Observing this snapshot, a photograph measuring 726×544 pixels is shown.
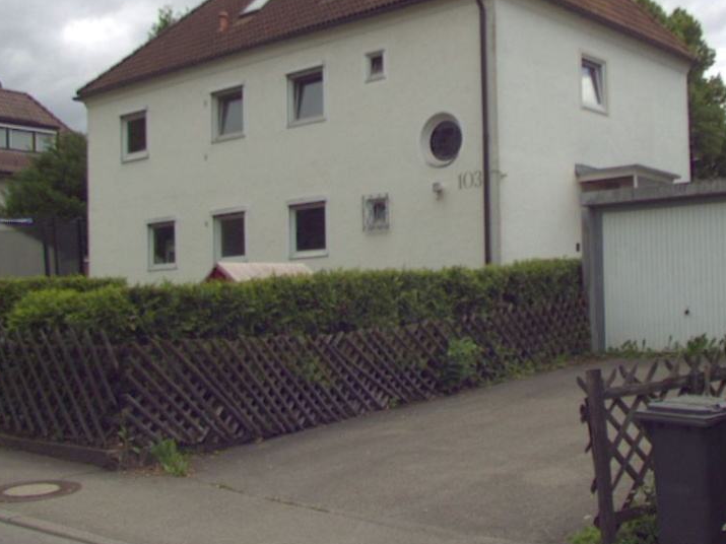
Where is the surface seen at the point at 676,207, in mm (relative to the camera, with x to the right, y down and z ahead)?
(4596, -924, 14820)

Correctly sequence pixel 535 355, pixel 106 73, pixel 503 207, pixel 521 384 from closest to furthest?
pixel 521 384 < pixel 535 355 < pixel 503 207 < pixel 106 73

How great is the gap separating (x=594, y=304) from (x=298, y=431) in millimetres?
6685

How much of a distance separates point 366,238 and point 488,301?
7159 mm

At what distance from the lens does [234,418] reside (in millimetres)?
10030

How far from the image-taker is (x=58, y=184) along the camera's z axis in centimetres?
3161

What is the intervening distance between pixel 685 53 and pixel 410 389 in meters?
16.2

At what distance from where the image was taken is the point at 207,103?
2409 centimetres

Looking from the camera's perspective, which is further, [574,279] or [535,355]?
[574,279]

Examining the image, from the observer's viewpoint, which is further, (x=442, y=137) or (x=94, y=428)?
(x=442, y=137)

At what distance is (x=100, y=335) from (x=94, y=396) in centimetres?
59

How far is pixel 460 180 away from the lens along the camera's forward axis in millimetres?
19074

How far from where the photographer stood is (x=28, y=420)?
396 inches

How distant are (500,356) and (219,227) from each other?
11.8 metres

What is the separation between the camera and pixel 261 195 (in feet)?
74.5

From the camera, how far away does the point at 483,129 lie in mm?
18670

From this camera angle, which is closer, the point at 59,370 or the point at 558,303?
the point at 59,370

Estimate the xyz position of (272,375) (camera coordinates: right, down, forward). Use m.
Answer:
(-0.92, 1.03, 10.44)

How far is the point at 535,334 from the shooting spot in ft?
46.7

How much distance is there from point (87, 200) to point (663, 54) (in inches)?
598

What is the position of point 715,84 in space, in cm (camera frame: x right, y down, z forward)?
(1616, -832, 4639)

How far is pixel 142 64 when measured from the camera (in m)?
26.7

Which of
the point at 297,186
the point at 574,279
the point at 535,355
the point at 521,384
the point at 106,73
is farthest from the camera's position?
the point at 106,73
